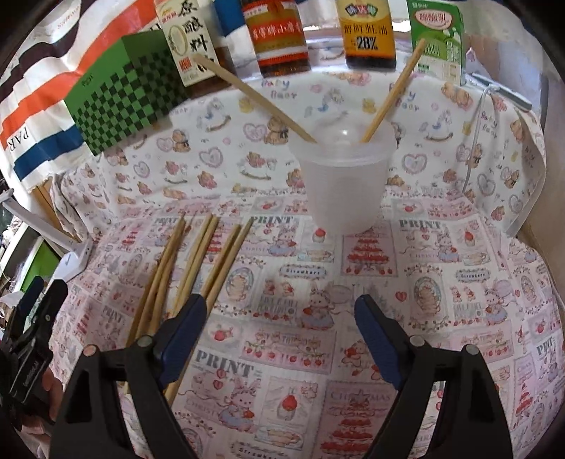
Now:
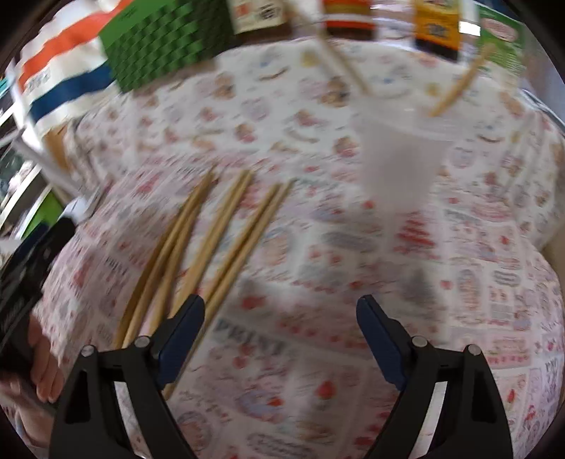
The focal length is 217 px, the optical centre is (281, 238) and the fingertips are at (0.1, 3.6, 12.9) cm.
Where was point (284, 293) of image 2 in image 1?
[247, 324]
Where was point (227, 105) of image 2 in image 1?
[186, 157]
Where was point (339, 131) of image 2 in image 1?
[288, 165]
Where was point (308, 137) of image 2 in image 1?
[261, 176]
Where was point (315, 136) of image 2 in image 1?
[267, 174]
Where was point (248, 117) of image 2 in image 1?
[207, 165]
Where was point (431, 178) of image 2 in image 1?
[378, 196]
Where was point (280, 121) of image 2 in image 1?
[235, 166]
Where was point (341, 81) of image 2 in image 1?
[278, 120]
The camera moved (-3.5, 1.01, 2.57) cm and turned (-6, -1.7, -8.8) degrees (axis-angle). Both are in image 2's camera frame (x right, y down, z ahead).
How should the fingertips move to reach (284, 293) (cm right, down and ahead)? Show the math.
Match in image 1: (247, 324)
Lens distortion: too large to triangulate
Depth by eye ≈ 15.3 cm
Right of the camera = (x - centre x) * depth / focal length = (284 - 281) * 15.3 / 217 = 0.2 cm
Down from the camera = (y - centre y) * depth / focal length = (293 - 238) * 15.3 / 217 = 3.9 cm
From the fingertips = (right, down, depth) - fingertips = (0.2, 3.9, 15.3) - (0.1, 3.6, 12.9) = (0.1, 0.3, 2.4) cm
Would the fingertips close on that exact spot? no
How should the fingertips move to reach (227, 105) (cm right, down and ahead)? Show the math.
Match in image 1: (186, 157)
Lens distortion: too large to triangulate
Depth by eye ≈ 23.1 cm
Right of the camera ≈ -6.8 cm
Down from the camera ≈ -16.8 cm
From the fingertips = (right, down, depth) - fingertips = (-6.8, -16.8, 23.1) - (0.1, 3.6, 12.9) = (-6.9, -20.4, 10.2) cm
Would the fingertips close on that exact spot? no
